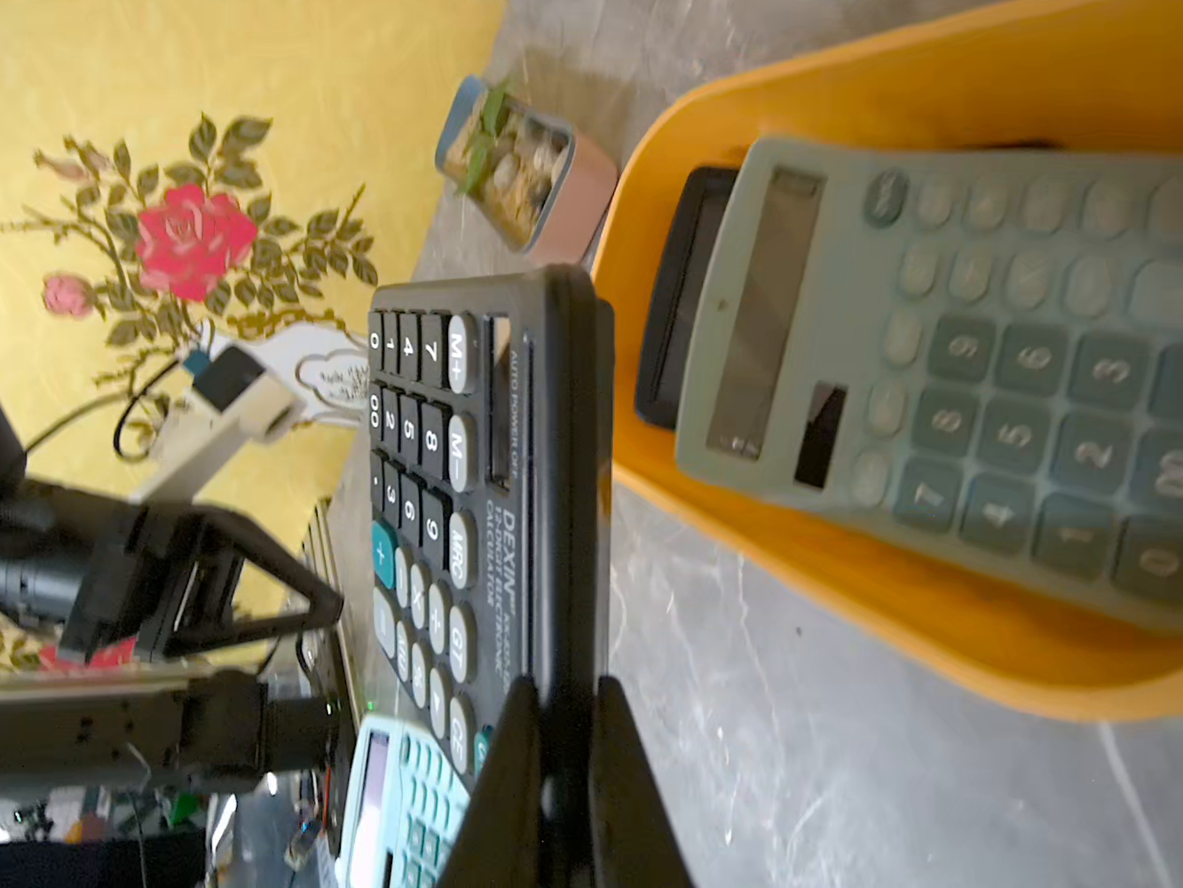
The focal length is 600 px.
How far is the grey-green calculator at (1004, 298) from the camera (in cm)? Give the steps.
Actual size ≈ 12.1 cm
Edge pixels: (940, 559), (1042, 150)
Size in the image = √((1042 − 940)² + (559 − 150)²) = 422 px
Depth = focal length × actual size / size in the image = 600 × 12.1 / 422 = 17.2 cm
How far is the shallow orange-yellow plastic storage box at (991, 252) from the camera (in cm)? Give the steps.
Actual size ≈ 17.0 cm
Edge pixels: (991, 6), (991, 698)
Size in the image = 698 − 6 = 692 px
Depth = focal length × actual size / size in the image = 600 × 17.0 / 692 = 14.7 cm
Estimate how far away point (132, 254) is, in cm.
64.9
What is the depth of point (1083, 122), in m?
0.18
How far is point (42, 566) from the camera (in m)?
0.28
